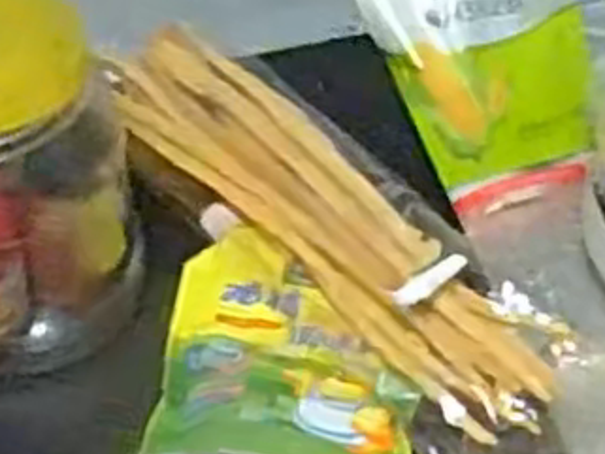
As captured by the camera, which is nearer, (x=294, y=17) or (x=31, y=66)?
(x=31, y=66)

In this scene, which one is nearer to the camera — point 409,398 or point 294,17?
point 409,398

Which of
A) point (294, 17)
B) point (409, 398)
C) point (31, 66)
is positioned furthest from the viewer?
point (294, 17)

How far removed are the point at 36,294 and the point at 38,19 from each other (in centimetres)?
17.1

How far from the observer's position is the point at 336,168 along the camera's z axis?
2.492ft

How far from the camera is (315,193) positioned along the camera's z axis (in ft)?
2.443

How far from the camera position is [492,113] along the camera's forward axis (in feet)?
2.735

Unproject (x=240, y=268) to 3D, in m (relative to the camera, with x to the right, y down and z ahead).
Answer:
(-0.037, 0.025, 0.727)

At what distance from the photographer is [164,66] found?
80.8 centimetres

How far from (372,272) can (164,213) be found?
133mm

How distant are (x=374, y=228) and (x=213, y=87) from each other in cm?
15.1

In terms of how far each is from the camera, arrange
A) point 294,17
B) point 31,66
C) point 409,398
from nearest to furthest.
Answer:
1. point 31,66
2. point 409,398
3. point 294,17

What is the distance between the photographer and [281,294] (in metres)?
0.720

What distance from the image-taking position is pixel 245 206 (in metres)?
0.730

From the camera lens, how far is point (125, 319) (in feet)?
2.469

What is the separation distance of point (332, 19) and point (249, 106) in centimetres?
12.9

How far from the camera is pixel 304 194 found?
0.742 m

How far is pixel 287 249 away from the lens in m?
0.719

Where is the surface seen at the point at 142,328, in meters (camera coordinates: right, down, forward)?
(-0.098, 0.062, 0.751)

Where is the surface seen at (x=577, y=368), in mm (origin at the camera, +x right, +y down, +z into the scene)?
(148, 76, 647)

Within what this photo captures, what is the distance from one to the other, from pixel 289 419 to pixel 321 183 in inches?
6.81

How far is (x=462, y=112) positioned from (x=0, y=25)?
1.161ft
